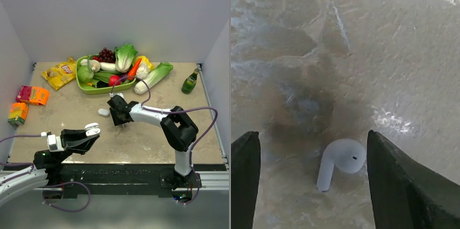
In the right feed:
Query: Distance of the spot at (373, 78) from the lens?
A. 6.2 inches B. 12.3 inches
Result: A.
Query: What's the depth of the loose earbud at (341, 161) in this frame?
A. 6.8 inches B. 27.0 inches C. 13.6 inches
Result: A.
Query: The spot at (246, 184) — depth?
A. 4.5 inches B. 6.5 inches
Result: A.
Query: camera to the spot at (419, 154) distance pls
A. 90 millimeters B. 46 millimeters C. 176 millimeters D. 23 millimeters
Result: C.
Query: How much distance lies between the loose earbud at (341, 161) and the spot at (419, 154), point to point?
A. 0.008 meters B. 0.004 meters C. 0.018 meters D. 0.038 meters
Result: D.
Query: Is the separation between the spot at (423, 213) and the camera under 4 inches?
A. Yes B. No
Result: A.
